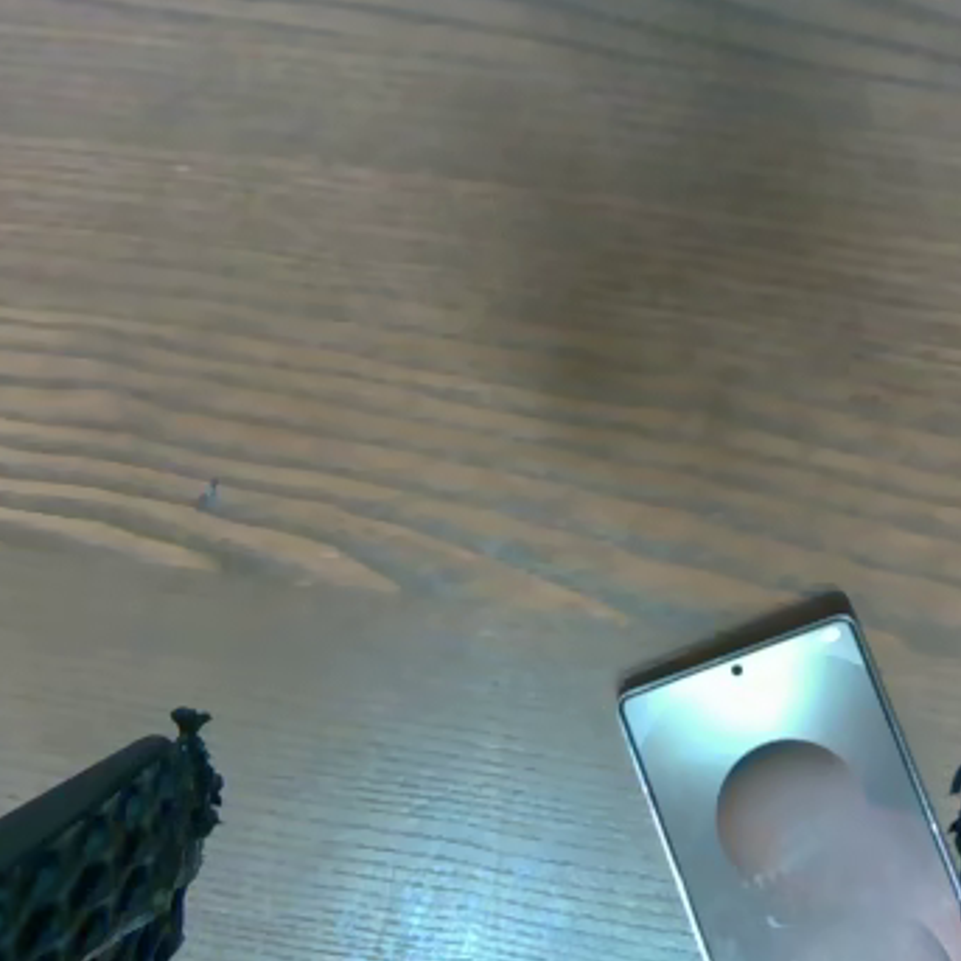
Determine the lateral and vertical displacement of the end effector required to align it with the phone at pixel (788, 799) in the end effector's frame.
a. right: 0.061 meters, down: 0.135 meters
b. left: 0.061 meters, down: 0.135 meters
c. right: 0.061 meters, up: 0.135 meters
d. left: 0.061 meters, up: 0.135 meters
a. right: 0.061 meters, down: 0.135 meters
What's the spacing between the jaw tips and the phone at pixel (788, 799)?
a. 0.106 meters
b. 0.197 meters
b. 0.197 meters
